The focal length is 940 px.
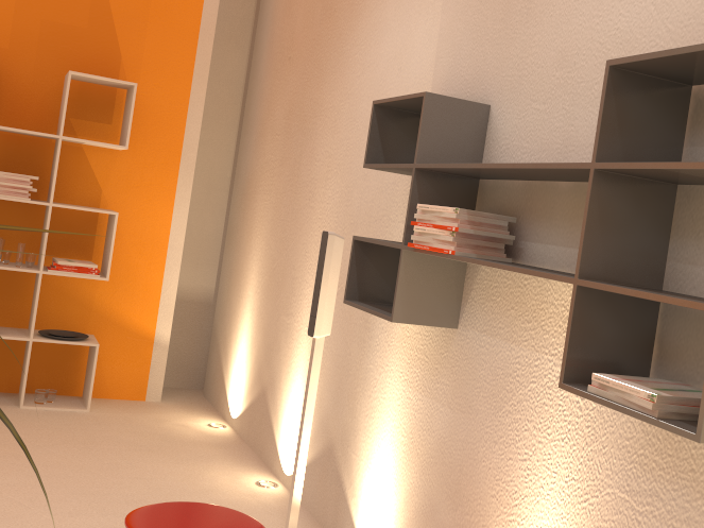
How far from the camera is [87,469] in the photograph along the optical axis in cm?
465

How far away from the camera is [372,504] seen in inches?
149

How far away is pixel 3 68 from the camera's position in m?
5.78

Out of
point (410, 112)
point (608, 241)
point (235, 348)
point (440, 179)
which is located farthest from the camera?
point (235, 348)

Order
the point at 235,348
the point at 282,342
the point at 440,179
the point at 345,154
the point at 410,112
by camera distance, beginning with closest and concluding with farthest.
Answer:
1. the point at 440,179
2. the point at 410,112
3. the point at 345,154
4. the point at 282,342
5. the point at 235,348

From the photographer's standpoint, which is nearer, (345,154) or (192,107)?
(345,154)

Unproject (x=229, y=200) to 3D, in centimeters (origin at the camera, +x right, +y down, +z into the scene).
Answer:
(-88, -46, 685)

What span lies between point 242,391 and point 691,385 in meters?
3.90

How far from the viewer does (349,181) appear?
4471 millimetres

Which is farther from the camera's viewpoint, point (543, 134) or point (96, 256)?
point (96, 256)

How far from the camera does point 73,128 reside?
596 centimetres

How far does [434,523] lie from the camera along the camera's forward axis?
3.28 meters

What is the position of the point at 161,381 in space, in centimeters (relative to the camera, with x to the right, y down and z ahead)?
(-125, 78, 631)

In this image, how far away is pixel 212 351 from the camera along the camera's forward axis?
661 cm

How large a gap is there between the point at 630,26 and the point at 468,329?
3.81ft

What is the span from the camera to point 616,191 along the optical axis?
2.23 meters

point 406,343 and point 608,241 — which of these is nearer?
point 608,241

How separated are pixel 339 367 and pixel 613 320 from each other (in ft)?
7.16

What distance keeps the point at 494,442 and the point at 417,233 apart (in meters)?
0.71

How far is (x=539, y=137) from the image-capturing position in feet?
9.58

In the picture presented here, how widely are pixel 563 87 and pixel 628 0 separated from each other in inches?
13.7

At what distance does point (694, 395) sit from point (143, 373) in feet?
15.7

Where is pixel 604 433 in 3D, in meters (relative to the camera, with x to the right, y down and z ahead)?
(0.66, 0.44, 2.46)
